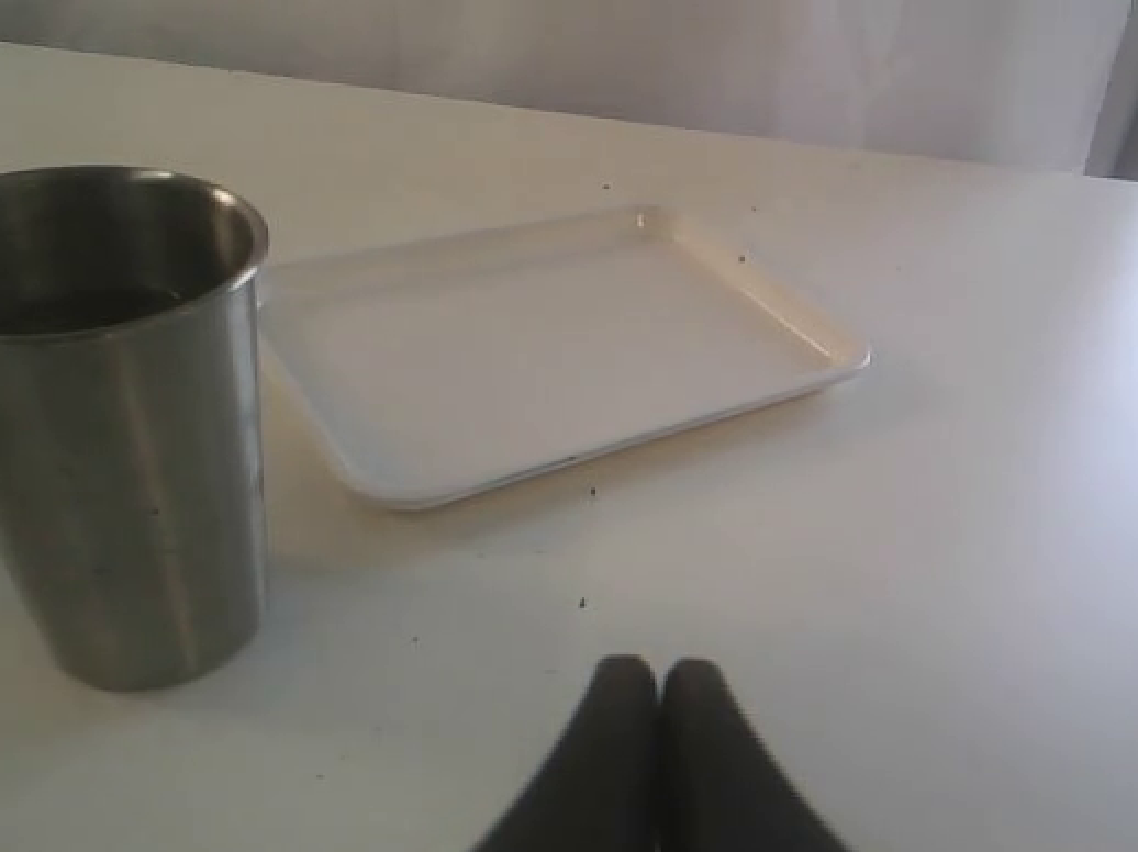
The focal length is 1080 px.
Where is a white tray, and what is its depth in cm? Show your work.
Pixel: (466, 363)
Edge pixels: (297, 396), (810, 307)
Apparent size = sqrt((810 - 297)^2 + (396 - 307)^2) = 521 px
Real size: about 23.5 cm
Depth = focal length * real size / apparent size = 1080 * 23.5 / 521 = 48.7 cm
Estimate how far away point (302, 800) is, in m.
0.283
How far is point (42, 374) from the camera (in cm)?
22.8
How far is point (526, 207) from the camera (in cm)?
59.8
